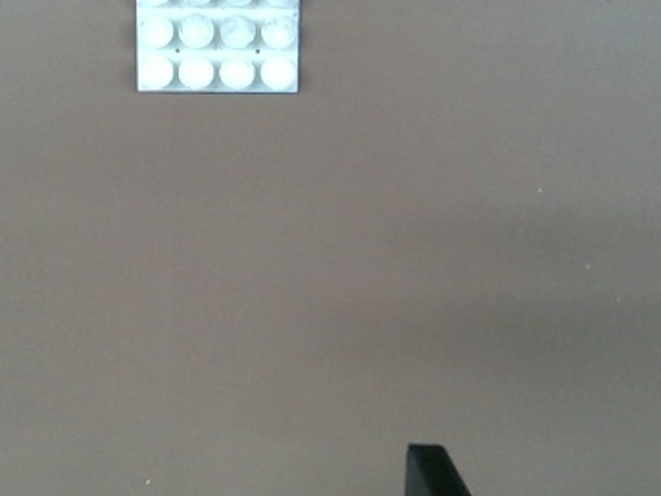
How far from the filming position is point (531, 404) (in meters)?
0.686

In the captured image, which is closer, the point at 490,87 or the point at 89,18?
the point at 89,18

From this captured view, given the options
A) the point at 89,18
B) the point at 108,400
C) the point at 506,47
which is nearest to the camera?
the point at 89,18

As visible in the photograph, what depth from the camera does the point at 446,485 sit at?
0.135 meters

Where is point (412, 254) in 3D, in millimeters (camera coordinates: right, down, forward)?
(67, 5, 637)

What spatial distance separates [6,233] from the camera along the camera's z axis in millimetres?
596

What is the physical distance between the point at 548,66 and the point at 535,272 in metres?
0.171

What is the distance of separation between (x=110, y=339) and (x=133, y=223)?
105 millimetres

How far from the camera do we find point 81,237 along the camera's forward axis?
604 millimetres

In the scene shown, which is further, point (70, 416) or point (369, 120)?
point (70, 416)

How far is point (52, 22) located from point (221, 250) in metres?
0.230

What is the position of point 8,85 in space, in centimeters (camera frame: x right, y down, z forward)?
(-25.8, -13.0, 56.4)

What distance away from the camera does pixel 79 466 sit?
2.169ft

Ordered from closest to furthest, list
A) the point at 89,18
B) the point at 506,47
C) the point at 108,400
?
the point at 89,18, the point at 506,47, the point at 108,400

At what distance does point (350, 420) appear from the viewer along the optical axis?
0.674 m

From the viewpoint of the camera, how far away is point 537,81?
0.608m

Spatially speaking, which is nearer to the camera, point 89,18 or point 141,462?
point 89,18

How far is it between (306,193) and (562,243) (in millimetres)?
219

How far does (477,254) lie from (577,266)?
3.37 inches

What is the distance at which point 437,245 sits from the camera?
637 mm

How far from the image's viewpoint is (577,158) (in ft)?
2.064

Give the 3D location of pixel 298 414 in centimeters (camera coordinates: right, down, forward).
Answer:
(-2.9, 14.5, 66.7)

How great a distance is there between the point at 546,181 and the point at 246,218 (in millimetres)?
248
